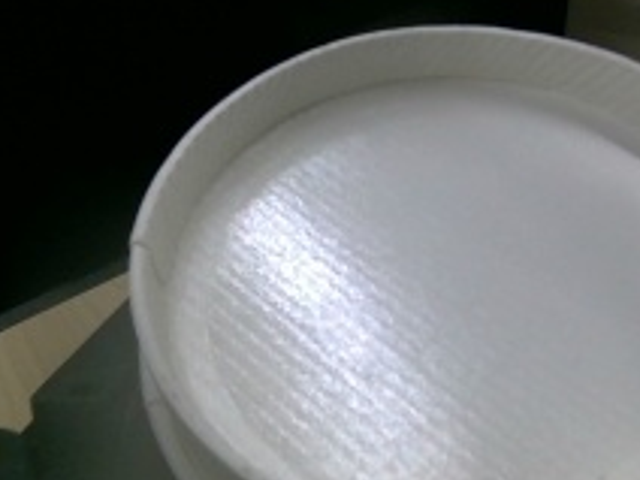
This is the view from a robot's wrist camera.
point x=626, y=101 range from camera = 89mm.
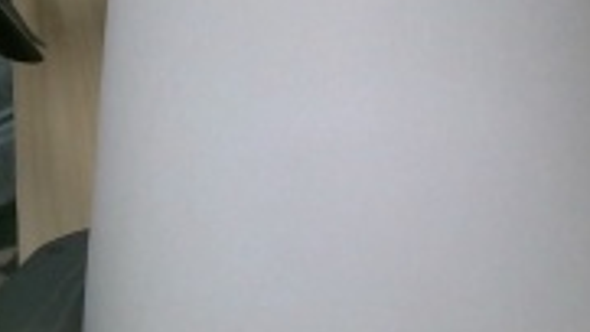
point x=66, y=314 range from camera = 67mm.
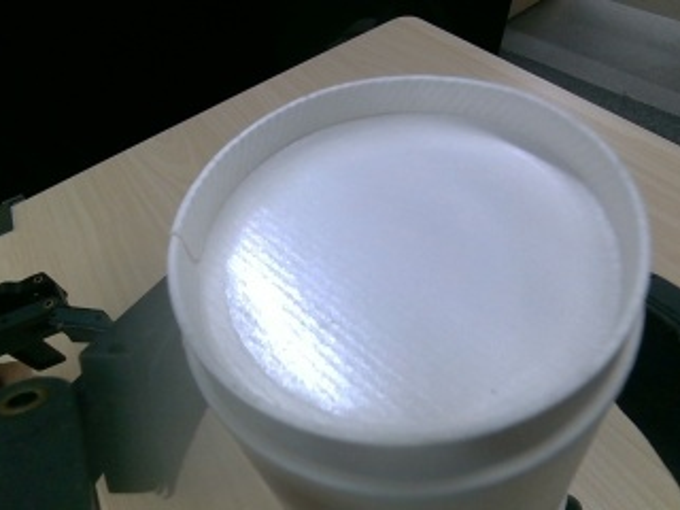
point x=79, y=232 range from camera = 437mm.
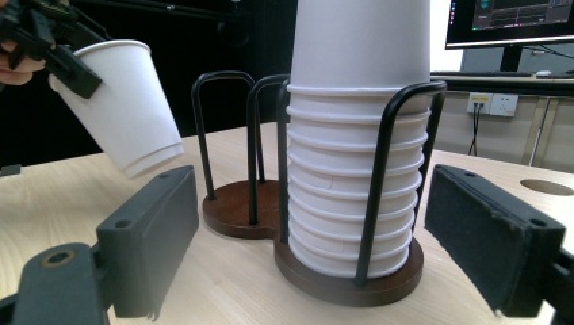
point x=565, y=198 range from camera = 318mm.
